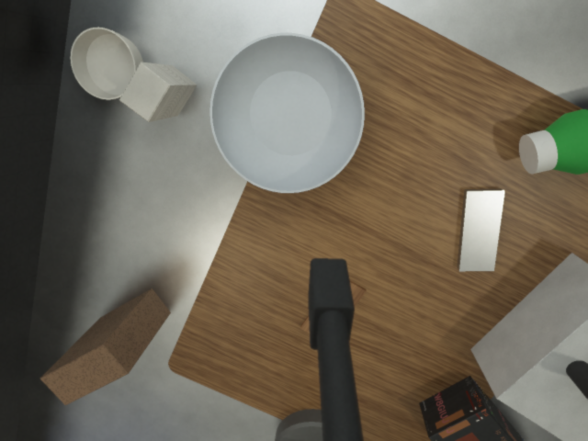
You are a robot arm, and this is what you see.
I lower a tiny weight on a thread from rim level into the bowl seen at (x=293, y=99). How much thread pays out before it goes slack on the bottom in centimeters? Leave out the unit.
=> 3
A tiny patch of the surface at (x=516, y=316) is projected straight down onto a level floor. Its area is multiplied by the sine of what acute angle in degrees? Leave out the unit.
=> 0
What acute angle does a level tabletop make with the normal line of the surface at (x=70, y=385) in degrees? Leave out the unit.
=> 90
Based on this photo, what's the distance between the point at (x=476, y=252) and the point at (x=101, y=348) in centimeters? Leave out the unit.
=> 32
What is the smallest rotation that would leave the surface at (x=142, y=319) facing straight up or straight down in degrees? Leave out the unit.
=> 90
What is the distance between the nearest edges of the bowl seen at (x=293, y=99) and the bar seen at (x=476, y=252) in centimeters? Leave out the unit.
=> 11
